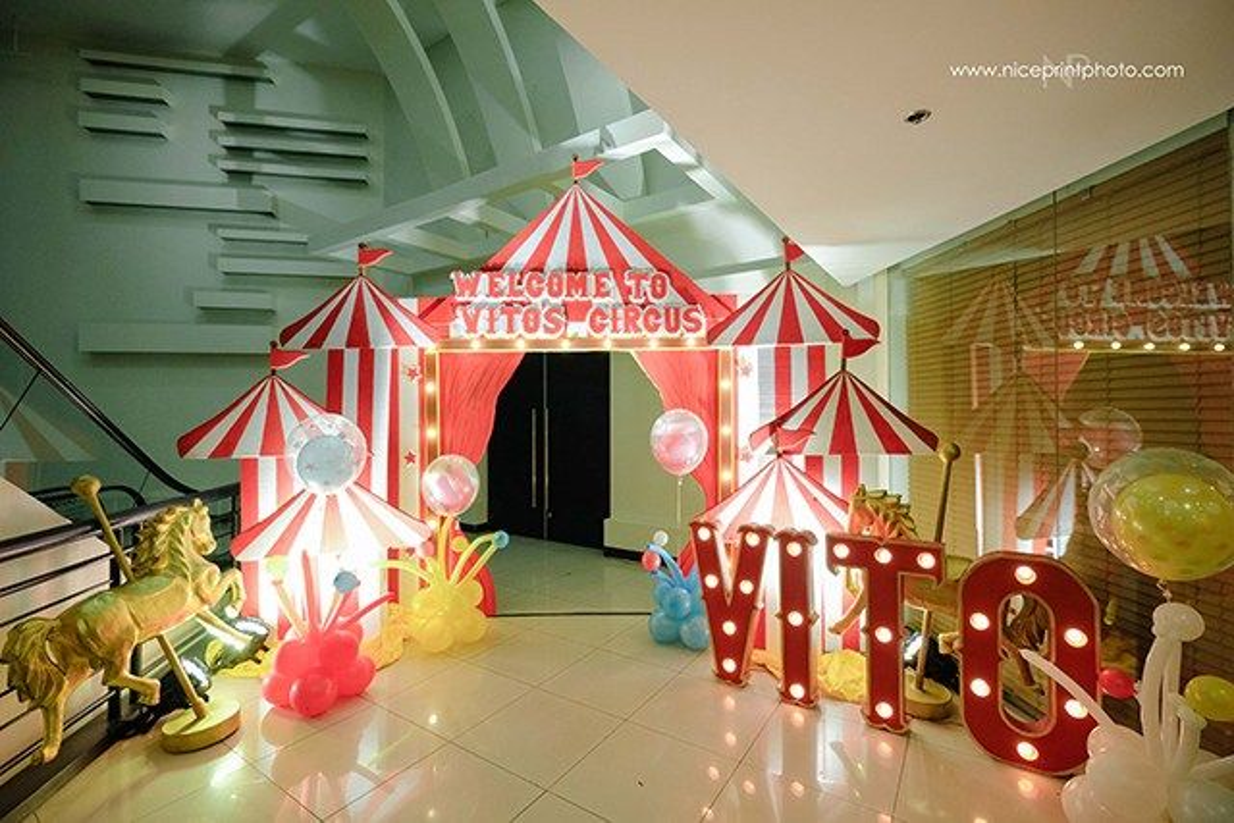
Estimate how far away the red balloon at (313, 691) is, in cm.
268.2
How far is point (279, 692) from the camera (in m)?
2.779
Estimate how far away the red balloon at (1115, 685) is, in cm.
204.9
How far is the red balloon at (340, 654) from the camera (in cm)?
284.2
